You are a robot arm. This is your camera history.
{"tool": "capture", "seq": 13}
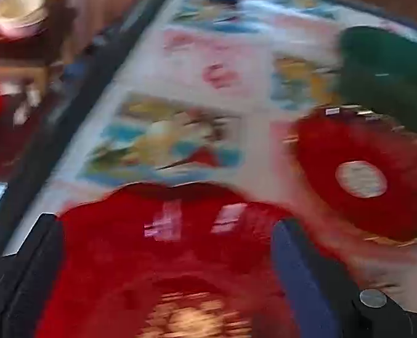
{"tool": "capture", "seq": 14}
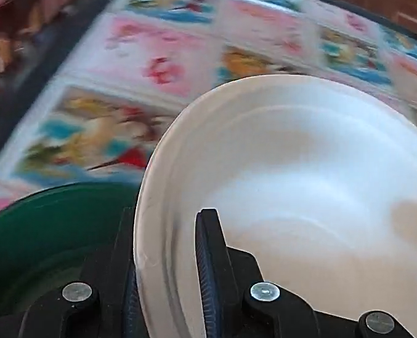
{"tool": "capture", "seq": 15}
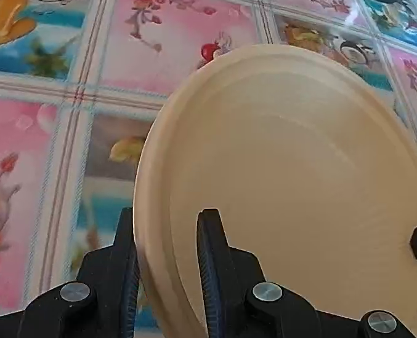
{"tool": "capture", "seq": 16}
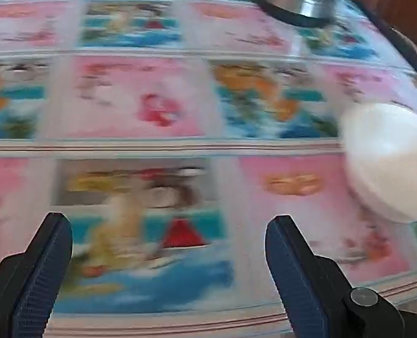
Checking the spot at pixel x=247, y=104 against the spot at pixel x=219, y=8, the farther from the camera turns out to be the spot at pixel x=219, y=8.
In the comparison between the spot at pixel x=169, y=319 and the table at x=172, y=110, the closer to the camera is the spot at pixel x=169, y=319.
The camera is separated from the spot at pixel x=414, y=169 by 33.0 centimeters.
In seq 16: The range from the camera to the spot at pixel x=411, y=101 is 42.6 centimeters.
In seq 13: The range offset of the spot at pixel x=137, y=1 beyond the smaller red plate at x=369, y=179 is 19.9 centimeters.
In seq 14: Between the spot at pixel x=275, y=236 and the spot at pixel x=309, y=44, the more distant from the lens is the spot at pixel x=309, y=44.
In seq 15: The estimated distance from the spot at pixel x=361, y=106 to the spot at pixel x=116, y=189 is 13.5 centimeters.
